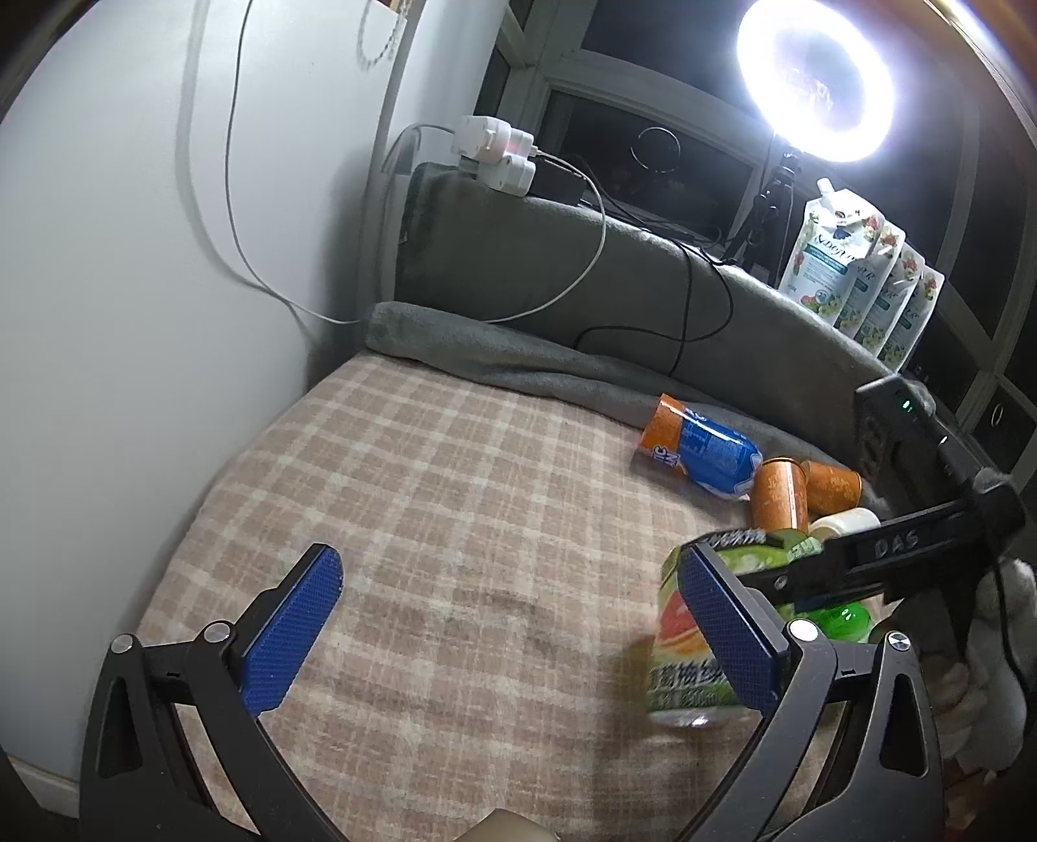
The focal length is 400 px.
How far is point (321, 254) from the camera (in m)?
0.351
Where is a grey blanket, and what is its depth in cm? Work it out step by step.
Pixel: (518, 363)
Edge pixels: (599, 414), (614, 359)
Apparent size = sqrt((614 - 599)^2 + (414 - 359)^2) = 57 px
Real size ≈ 6.4 cm
Depth = focal length * real size / apparent size = 400 * 6.4 / 57 = 44.9 cm
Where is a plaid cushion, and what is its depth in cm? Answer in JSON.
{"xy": [453, 506], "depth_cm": 28.3}
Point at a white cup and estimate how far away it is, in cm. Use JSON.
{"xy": [842, 522], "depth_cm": 27.9}
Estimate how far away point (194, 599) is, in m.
0.164
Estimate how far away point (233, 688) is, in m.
0.047
